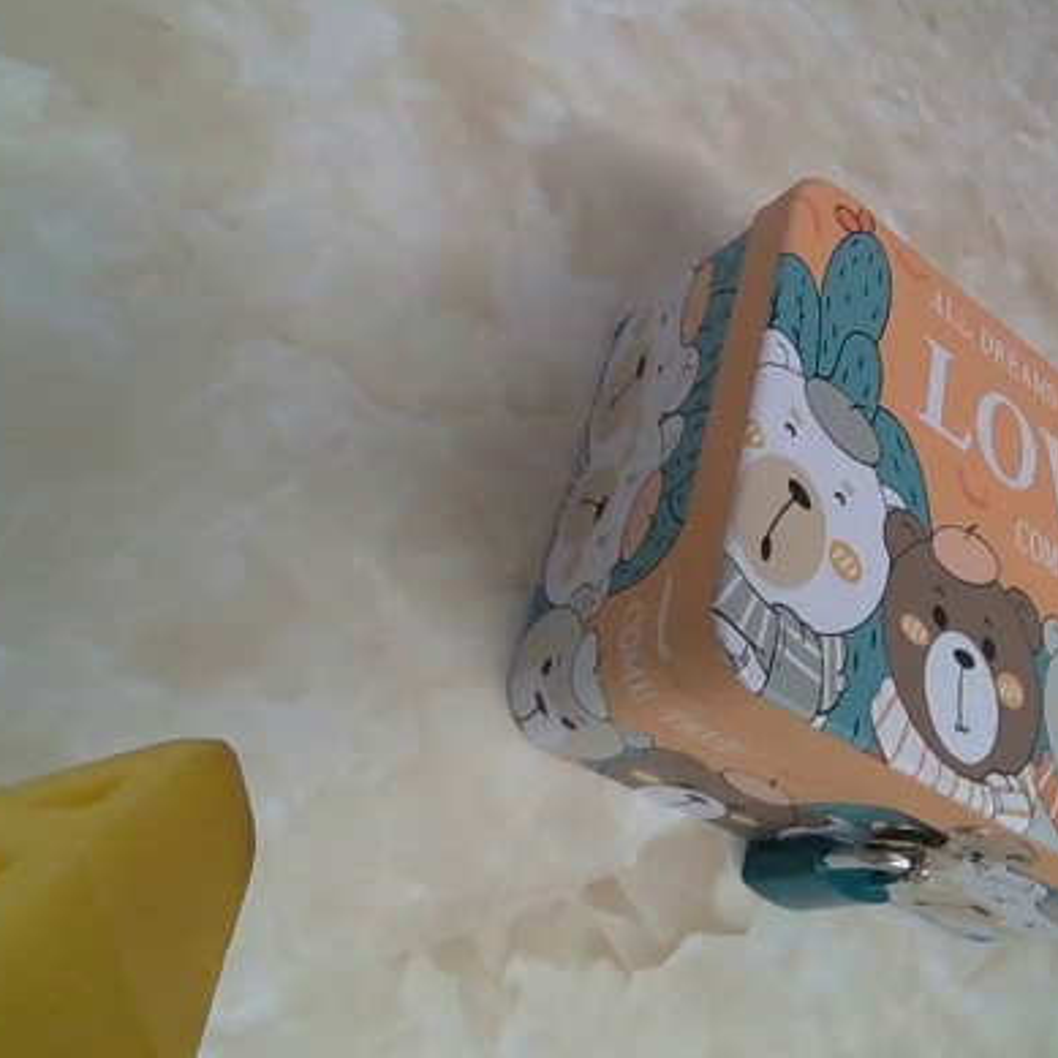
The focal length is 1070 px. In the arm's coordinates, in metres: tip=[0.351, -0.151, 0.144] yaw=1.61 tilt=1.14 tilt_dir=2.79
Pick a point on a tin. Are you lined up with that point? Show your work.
Tin: at (920, 542)
Spot straight below the gripper: (197, 917)
Gap right in the image ≈ 0.105 m
Gap up in the image ≈ 0.073 m
Image right, in the arm's axes = (cos(yaw), sin(yaw)) = (cos(1.61), sin(1.61)) = (-0.039, 0.999)
Image up, in the arm's axes = (-sin(yaw), cos(yaw)) = (-0.999, -0.039)
Move = gap right × image right + gap up × image up = 0.105 × (-0.039, 0.999) + 0.073 × (-0.999, -0.039) = (-0.077, 0.102) m
Goal = tip + move = (0.351, -0.151) + (-0.077, 0.102) = (0.274, -0.049) m
Distance to move = √((-0.077)² + 0.102²) = 0.128 m
Lined up (within 0.02 m)? 0.128 ≥ 0.02, so no
